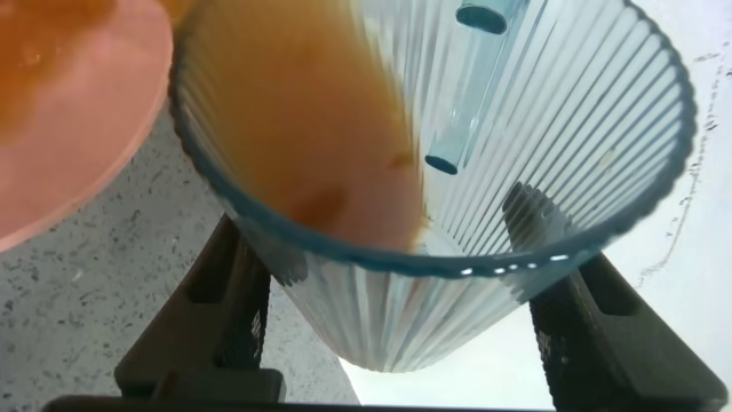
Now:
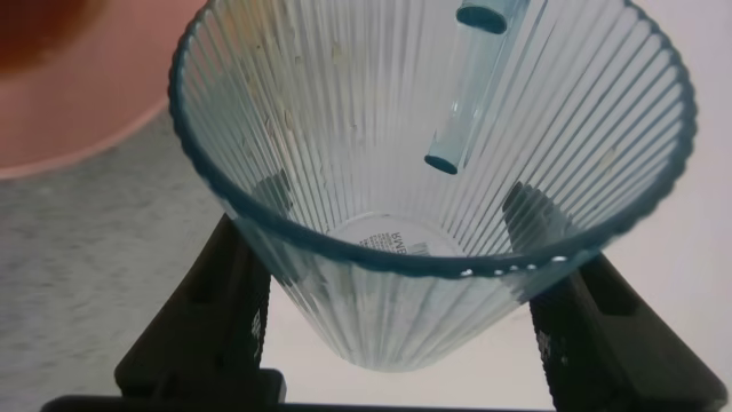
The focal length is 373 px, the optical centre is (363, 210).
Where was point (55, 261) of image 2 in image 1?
[117, 347]
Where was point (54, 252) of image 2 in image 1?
[113, 337]
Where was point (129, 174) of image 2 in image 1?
[167, 236]
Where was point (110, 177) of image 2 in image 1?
[148, 245]
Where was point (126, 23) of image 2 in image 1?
[89, 64]
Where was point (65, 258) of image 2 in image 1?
[127, 340]
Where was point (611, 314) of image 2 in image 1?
on the gripper
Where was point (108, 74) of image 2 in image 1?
[82, 125]
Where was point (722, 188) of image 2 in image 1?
out of view
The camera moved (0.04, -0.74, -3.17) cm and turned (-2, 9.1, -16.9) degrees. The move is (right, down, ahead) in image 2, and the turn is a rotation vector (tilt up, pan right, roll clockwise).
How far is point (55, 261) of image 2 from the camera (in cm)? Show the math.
In image 1: (117, 347)
Lens distortion: small
Without the rotation = (117, 347) rotated by (2, -9.1, 16.9) degrees = (-8, 254)
Parallax in x = -8 − 55 = -63 px
Pixels from centre = -8 − 363 = -371 px
Depth = (focal length × move right − pixels from centre × move ahead) ÷ parallax = (373 × 0.04 − (-371) × (-3.17)) ÷ (-63) = (14.92 − 1176.07) ÷ (-63) = -1161.15 ÷ (-63) = 18.4 cm
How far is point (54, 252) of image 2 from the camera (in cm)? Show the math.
In image 1: (113, 337)
Lens distortion: small
Without the rotation = (113, 337) rotated by (2, -9.1, 16.9) degrees = (-10, 242)
Parallax in x = -10 − 54 = -64 px
Pixels from centre = -10 − 363 = -373 px
Depth = (focal length × move right − pixels from centre × move ahead) ÷ parallax = (373 × 0.04 − (-373) × (-3.17)) ÷ (-64) = (14.92 − 1182.41) ÷ (-64) = -1167.49 ÷ (-64) = 18.2 cm
